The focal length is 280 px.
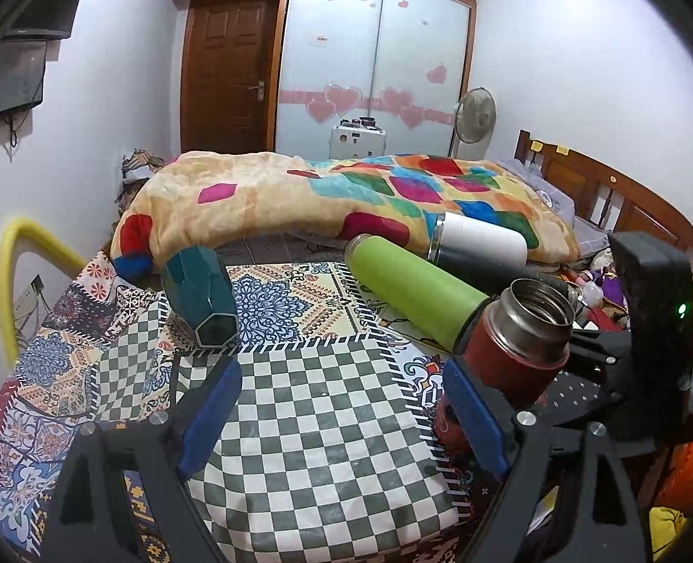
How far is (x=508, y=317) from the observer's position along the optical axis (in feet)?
0.408

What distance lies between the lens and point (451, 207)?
0.796 m

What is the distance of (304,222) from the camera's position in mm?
545

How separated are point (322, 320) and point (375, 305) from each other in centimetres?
6.6

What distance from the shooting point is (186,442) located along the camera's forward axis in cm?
6.1

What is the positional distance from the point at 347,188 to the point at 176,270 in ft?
1.607

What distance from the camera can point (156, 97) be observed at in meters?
1.572

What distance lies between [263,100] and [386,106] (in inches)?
44.68

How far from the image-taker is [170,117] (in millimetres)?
1956

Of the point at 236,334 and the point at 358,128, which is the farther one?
the point at 358,128

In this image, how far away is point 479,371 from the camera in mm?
136

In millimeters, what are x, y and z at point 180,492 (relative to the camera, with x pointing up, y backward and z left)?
(-48, -42, 37)

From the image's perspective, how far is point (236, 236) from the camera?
51.8cm

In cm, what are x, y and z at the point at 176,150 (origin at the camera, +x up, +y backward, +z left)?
(127.3, -216.8, 163.6)

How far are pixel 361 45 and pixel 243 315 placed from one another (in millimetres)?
2191

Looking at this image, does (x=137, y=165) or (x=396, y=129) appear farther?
(x=396, y=129)

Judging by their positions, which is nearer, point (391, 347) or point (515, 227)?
point (391, 347)

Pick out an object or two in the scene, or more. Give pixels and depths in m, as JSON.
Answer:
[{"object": "rolled colourful blanket", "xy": [297, 203], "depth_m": 0.551}, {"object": "green tumbler", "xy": [412, 293], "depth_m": 0.269}, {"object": "brown door", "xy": [228, 74], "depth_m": 1.889}, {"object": "patchwork patterned bedspread", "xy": [324, 424], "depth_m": 0.192}, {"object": "teal faceted cup", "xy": [202, 302], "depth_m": 0.219}, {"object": "white bottle", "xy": [479, 240], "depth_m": 0.343}]
